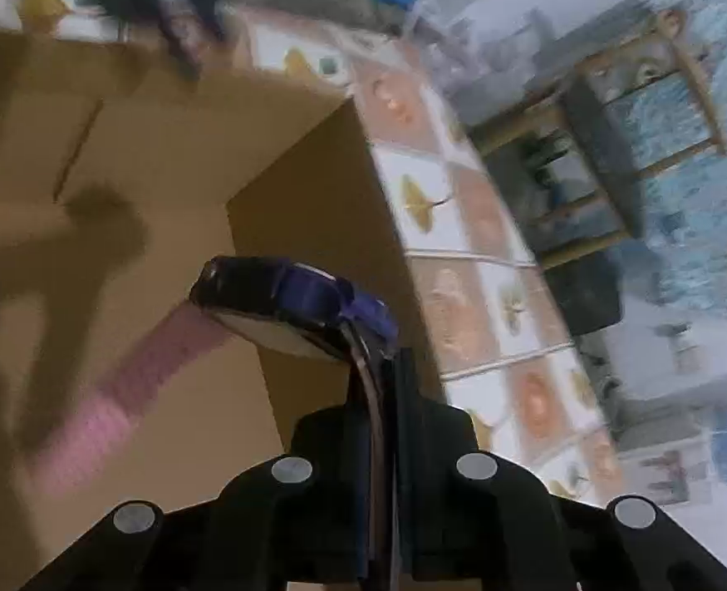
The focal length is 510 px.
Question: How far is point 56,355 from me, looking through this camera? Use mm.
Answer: Approximately 174 mm

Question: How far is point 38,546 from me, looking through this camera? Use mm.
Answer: Approximately 145 mm

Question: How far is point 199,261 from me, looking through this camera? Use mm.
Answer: Approximately 233 mm

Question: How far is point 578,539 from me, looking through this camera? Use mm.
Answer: Approximately 66 mm

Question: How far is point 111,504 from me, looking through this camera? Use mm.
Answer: Approximately 171 mm

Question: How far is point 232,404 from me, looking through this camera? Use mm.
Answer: Approximately 224 mm

